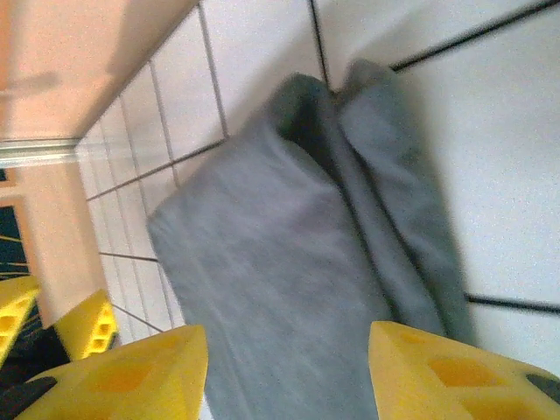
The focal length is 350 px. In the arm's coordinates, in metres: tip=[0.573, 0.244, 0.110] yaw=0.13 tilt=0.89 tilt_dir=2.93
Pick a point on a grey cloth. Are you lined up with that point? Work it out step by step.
Grey cloth: pixel (306, 236)
Where the gripper would land if lowered straight down: (418, 275)
Gap right in the picture ~ -0.045 m
Gap up in the picture ~ 0.011 m
Picture right, in the arm's axes = (cos(yaw), sin(yaw)) = (cos(0.13), sin(0.13)) = (0.992, 0.130)
Picture up, in the arm's axes = (-sin(yaw), cos(yaw)) = (-0.130, 0.992)
Move = gap right * picture right + gap up * picture up = -0.045 * (0.992, 0.130) + 0.011 * (-0.130, 0.992) = (-0.046, 0.005) m
Goal = tip + move = (0.573, 0.244) + (-0.046, 0.005) = (0.527, 0.249) m
Distance to move = sqrt((-0.046)**2 + 0.005**2) = 0.046 m
Lined up (within 0.02 m)? 0.046 >= 0.02, so no
